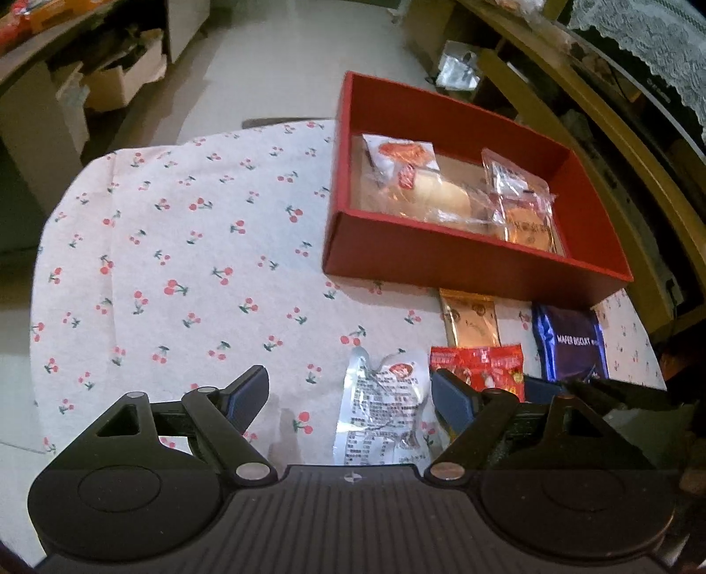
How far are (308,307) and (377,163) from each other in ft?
0.470

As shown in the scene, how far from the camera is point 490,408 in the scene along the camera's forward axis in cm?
8.8

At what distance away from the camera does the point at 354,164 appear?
0.293 metres

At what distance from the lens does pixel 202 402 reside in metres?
0.088

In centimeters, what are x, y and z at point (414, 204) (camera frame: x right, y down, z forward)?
(3.8, -5.8, 19.4)

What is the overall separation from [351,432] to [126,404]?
0.135 m

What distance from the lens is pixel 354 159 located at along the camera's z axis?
0.296 metres

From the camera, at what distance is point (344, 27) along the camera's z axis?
1.233 meters

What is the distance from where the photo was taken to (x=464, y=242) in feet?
0.639

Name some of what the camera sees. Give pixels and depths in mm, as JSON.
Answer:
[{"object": "silver packet", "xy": [381, 410], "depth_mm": 194}, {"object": "cherry-print cloth", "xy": [176, 264], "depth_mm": 213}]

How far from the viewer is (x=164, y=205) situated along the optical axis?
22.7cm

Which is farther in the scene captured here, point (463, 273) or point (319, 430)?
point (463, 273)

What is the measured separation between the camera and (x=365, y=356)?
8.45 inches

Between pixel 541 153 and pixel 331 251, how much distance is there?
0.973 ft

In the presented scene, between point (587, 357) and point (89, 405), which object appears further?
point (587, 357)

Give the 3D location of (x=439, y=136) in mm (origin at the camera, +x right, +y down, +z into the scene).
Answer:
(92, -174, 316)

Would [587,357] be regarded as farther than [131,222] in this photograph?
Yes

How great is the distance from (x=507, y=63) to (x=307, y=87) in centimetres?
58.9
